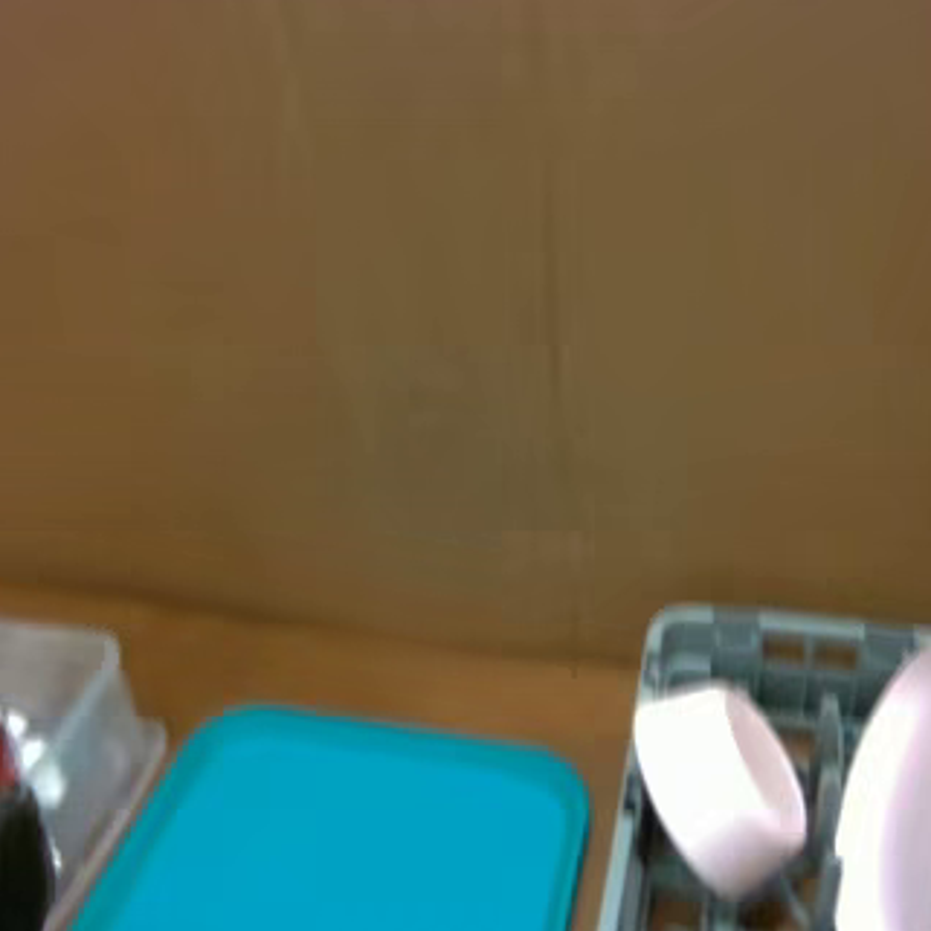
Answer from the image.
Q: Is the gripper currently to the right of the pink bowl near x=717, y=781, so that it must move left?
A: Nope
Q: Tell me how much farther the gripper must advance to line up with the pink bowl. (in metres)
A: Around 0.320 m
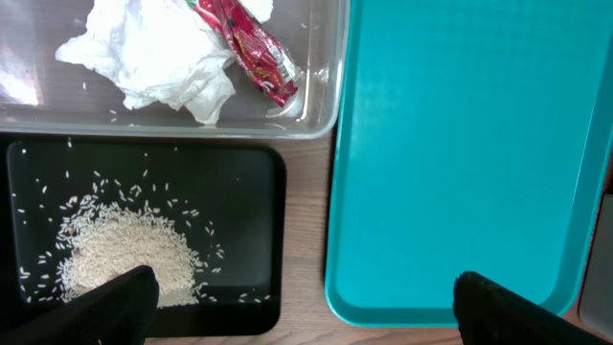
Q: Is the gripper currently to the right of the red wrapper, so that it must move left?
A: Yep
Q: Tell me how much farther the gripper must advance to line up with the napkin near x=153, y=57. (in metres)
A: Around 0.184 m
